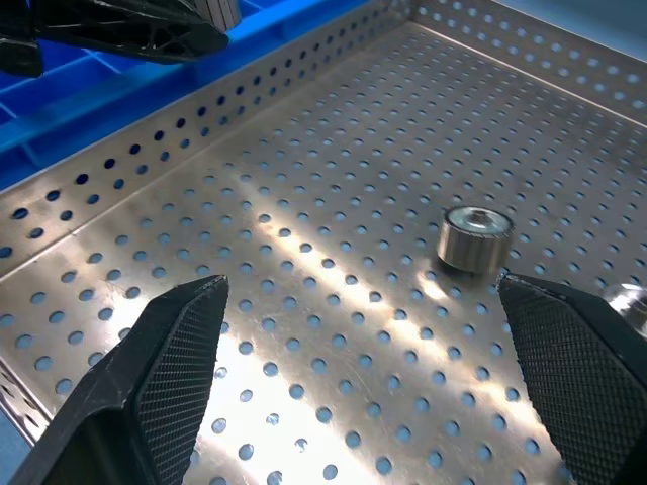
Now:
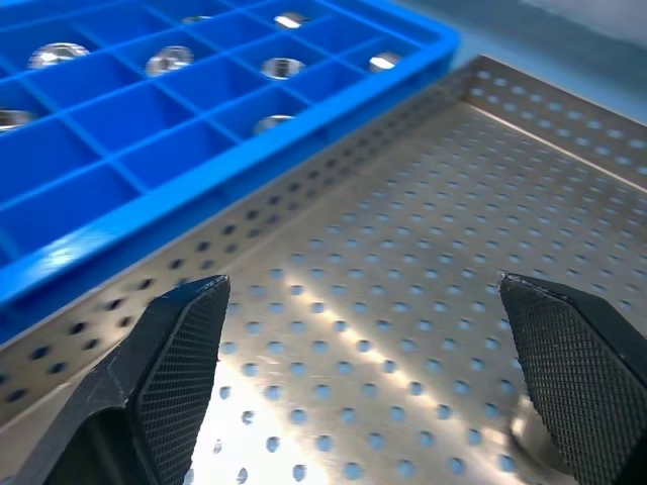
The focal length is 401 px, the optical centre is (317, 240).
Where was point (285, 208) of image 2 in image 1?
[250, 101]
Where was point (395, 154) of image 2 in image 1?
[349, 64]
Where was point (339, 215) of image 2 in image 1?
[298, 113]
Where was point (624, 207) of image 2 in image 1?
[547, 105]
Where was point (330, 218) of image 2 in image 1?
[290, 115]
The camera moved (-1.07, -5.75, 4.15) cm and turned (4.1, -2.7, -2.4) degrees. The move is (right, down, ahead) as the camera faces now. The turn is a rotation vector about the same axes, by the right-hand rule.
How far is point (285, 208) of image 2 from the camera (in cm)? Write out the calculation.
Match in image 1: (250, 101)
Lens distortion: small
Without the rotation = (250, 101) rotated by (-4.1, 2.7, 2.4) degrees = (276, 131)
Disparity in y = 131 - 208 = -77 px
Pixels from centre = 131 - 240 = -109 px
Depth = (focal length · move down - pixels from centre · move ahead) / disparity = (401 · (-5.75) - (-109) · 4.15) / (-77) = (-2305.75 - (-452.35)) / (-77) = -1853.4 / (-77) = 24.1 cm
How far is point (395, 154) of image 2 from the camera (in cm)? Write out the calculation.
Match in image 1: (349, 64)
Lens distortion: small
Without the rotation = (349, 64) rotated by (-4.1, 2.7, 2.4) degrees = (374, 98)
Disparity in y = 98 - 154 = -56 px
Pixels from centre = 98 - 240 = -142 px
Depth = (focal length · move down - pixels from centre · move ahead) / disparity = (401 · (-5.75) - (-142) · 4.15) / (-56) = (-2305.75 - (-589.3)) / (-56) = -1716.45 / (-56) = 30.7 cm
